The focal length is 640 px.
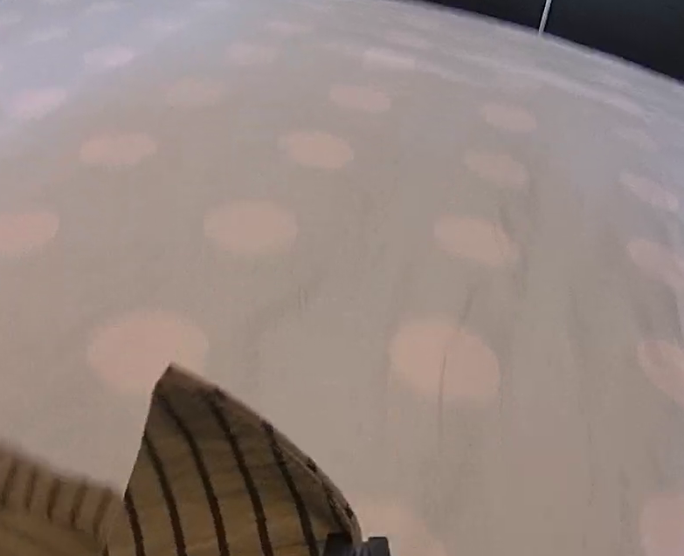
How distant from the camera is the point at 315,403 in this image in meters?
0.339

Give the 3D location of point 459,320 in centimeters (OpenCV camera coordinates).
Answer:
(7.4, 2.6, 40.8)

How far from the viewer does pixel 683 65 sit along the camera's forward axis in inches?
69.43

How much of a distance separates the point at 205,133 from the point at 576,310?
35.9 cm

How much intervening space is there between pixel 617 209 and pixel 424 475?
0.381 metres

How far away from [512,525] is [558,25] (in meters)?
1.944

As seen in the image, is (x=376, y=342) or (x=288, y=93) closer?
(x=376, y=342)

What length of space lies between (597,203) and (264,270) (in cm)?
32.9

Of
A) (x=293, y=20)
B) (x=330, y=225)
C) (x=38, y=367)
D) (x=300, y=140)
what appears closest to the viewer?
(x=38, y=367)

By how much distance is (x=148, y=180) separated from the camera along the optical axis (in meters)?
0.504

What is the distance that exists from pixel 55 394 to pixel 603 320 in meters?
0.357

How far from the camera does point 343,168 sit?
1.814 ft

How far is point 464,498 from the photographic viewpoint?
30.0 centimetres

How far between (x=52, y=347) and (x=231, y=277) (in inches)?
4.87

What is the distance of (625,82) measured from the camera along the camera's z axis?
94.0cm

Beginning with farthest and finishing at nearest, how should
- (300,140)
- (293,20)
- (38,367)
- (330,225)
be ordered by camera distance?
(293,20) > (300,140) > (330,225) > (38,367)

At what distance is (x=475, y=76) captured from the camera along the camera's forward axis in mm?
812

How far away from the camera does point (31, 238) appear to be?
0.429 metres

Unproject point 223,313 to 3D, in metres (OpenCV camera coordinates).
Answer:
(-0.071, 0.021, 0.387)

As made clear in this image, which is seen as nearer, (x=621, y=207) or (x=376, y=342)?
(x=376, y=342)

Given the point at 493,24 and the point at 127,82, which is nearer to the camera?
the point at 127,82

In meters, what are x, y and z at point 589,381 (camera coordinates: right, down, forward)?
(0.153, 0.061, 0.378)

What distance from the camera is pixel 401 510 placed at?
0.291 m
